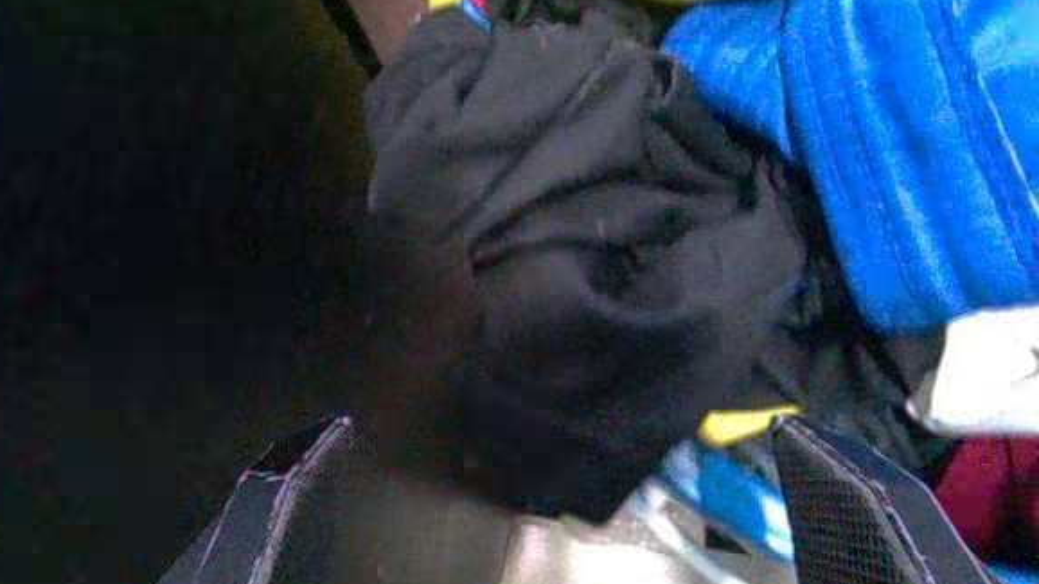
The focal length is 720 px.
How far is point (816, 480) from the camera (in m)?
0.094
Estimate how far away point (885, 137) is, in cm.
14.5
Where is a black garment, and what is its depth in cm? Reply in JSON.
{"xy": [630, 239], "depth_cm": 17.4}
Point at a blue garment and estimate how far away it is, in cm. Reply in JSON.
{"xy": [885, 63], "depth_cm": 14.6}
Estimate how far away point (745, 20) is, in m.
0.172
